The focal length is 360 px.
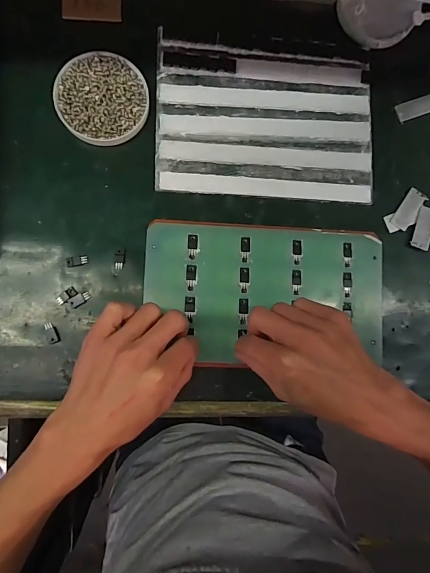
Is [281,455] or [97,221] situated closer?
[97,221]

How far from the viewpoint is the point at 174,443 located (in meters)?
0.52

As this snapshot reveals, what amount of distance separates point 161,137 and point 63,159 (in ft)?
0.37

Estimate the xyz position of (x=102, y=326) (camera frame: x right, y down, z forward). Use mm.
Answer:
(-92, 32, 292)

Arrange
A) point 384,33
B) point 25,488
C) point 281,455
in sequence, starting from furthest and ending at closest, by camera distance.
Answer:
point 281,455
point 384,33
point 25,488

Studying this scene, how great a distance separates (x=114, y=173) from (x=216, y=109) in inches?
5.45

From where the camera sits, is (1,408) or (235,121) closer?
(1,408)

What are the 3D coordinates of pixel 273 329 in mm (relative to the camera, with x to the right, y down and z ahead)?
(49, 36, 301)

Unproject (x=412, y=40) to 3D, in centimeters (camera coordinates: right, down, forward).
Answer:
(24.0, -29.9, 43.4)

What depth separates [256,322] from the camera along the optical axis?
1.019 ft

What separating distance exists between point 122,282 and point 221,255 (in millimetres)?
111

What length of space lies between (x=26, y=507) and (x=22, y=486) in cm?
1.7

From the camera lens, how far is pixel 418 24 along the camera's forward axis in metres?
0.43

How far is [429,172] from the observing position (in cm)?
43.1

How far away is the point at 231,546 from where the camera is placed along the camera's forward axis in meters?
0.36

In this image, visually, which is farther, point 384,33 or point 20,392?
point 384,33

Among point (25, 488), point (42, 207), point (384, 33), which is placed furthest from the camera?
point (384, 33)

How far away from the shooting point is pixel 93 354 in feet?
0.94

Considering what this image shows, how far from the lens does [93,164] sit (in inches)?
15.63

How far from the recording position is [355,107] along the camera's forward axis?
0.42 meters

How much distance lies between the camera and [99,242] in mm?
389

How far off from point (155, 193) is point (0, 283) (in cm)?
19.2

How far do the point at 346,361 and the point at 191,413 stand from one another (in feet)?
0.59
